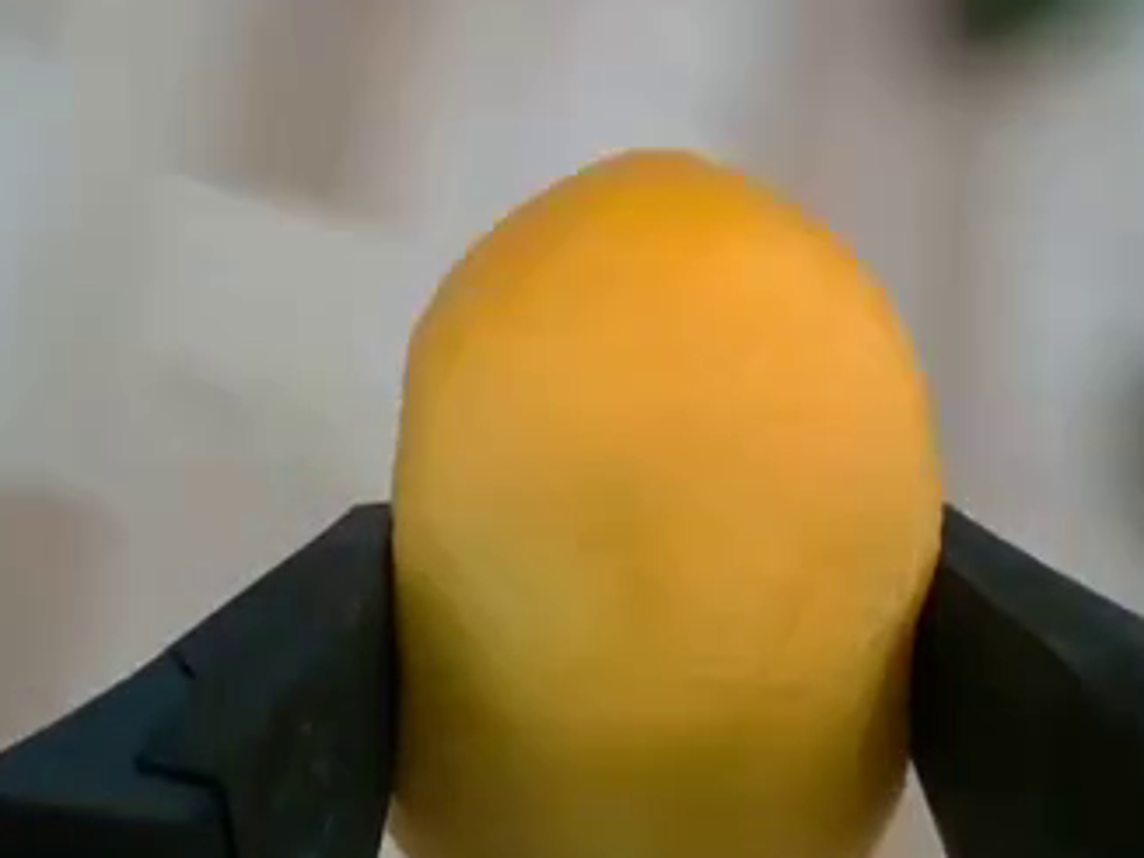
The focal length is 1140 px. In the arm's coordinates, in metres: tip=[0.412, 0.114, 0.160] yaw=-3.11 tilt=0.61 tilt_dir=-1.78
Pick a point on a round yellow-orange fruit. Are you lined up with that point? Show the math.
Round yellow-orange fruit: pixel (666, 551)
Spot straight below the gripper: (651, 556)
Offset right in the image ≈ -0.005 m
Offset up in the image ≈ -0.001 m
Image right, in the arm's axes = (cos(yaw), sin(yaw)) = (cos(-3.11), sin(-3.11)) = (-1.000, -0.032)
Image up, in the arm's axes = (-sin(yaw), cos(yaw)) = (0.032, -1.000)
Move = offset right × image right + offset up × image up = -0.005 × (-1.000, -0.032) + (-0.001) × (0.032, -1.000) = (0.005, 0.001) m
Target = tip + move = (0.412, 0.114) + (0.005, 0.001) = (0.417, 0.115) m
Distance to move = √(0.005² + 0.001²) = 0.005 m
Lined up (within 0.02 m)? 0.005 < 0.02, so yes
